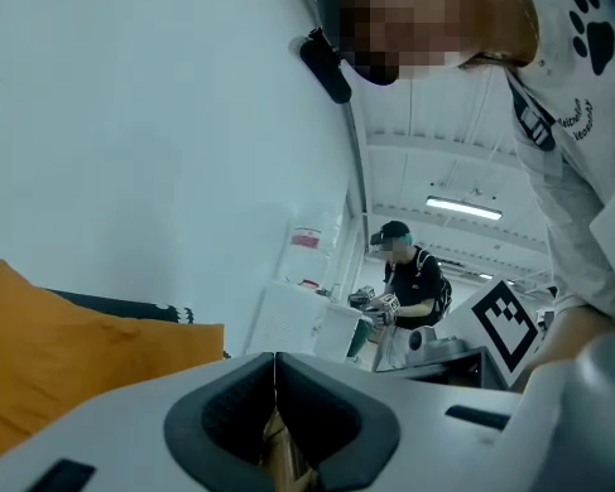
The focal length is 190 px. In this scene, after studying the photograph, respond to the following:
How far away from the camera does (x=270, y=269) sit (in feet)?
3.265

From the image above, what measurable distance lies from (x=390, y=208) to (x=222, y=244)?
302.4cm

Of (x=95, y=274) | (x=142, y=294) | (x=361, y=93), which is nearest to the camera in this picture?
(x=95, y=274)

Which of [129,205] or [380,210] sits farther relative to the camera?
[380,210]

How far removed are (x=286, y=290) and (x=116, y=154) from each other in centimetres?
87.1

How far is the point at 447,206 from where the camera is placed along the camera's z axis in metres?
2.457

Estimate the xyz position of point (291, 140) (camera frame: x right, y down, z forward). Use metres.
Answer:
(-0.070, -0.538, 0.921)

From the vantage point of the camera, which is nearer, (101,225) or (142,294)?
(101,225)

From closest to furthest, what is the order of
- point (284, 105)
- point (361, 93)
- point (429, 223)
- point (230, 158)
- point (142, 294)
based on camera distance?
point (142, 294) → point (230, 158) → point (284, 105) → point (361, 93) → point (429, 223)

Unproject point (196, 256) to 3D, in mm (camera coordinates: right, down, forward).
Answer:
(-377, 32, 584)

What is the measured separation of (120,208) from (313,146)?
106.7 cm

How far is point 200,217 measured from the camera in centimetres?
57.1

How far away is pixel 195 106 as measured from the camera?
0.455m

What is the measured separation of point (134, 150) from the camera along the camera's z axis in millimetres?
343

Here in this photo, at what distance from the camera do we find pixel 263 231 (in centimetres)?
87.7

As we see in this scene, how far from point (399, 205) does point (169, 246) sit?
3.149 meters

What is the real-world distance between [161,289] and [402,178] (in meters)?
2.764

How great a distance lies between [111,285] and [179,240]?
0.243 metres

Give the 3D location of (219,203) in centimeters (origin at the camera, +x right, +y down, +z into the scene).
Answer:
(-30.7, -15.5, 62.7)

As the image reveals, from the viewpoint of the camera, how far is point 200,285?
0.617m

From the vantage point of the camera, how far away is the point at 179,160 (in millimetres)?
464

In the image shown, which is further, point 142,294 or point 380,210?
point 380,210

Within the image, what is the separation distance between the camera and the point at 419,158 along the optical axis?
2006 millimetres
